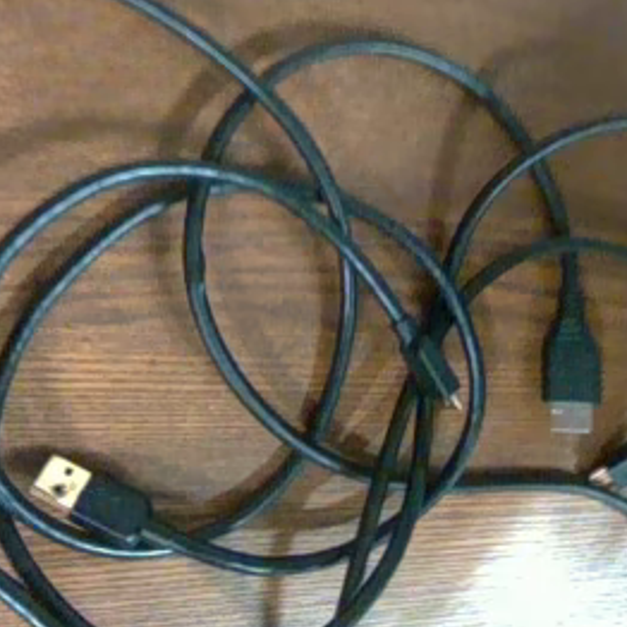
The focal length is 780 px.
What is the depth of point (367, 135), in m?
0.264
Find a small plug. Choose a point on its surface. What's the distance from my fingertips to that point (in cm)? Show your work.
Where the fingertips would meet: at (333, 542), depth ≈ 9.5 cm
Small plug: at (104, 506), depth ≈ 21.7 cm
Forward = object depth - fingertip depth = 21.7 - 9.5 = 12.2 cm
Right of the fingertips ≈ -6.5 cm
Down from the fingertips ≈ 3.3 cm
Distance = √(forward² + right² + down²) = √(12.2² + (-6.5)² + 3.3²) = 14.2 cm
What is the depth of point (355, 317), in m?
0.253
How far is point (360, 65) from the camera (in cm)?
26.4
